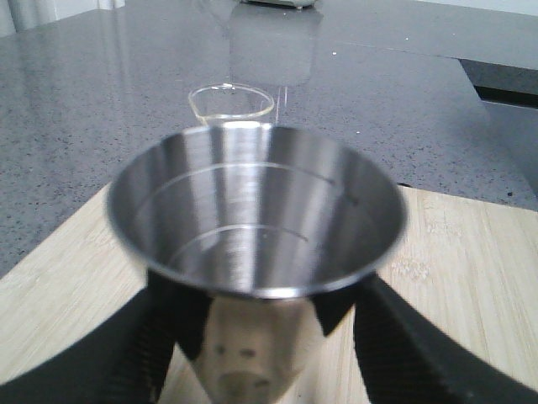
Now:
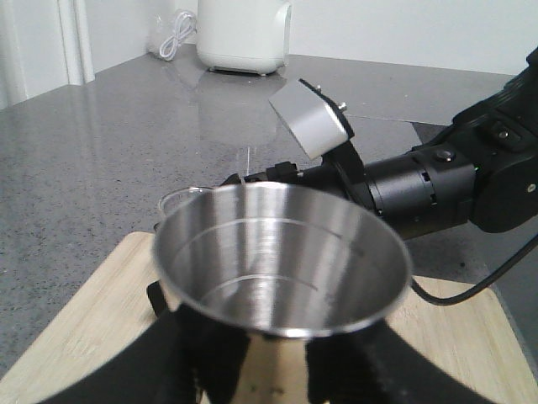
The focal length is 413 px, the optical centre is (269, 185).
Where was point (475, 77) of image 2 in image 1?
[530, 20]
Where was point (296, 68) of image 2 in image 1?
[334, 3]
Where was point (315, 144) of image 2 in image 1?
moved
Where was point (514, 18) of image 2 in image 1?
out of view
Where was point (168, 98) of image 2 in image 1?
[199, 25]
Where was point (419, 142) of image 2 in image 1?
[467, 79]
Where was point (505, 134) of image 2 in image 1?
out of view
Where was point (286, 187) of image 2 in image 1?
moved
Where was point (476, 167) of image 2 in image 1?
moved
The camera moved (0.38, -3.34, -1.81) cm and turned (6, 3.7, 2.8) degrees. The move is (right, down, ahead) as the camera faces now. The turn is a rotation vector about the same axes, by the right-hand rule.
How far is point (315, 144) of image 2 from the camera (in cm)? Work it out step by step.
In image 1: it moved, so can't triangulate
Depth ≈ 21.0 cm
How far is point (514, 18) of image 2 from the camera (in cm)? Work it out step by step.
In image 1: out of view, so can't triangulate
Depth ≈ 114.4 cm
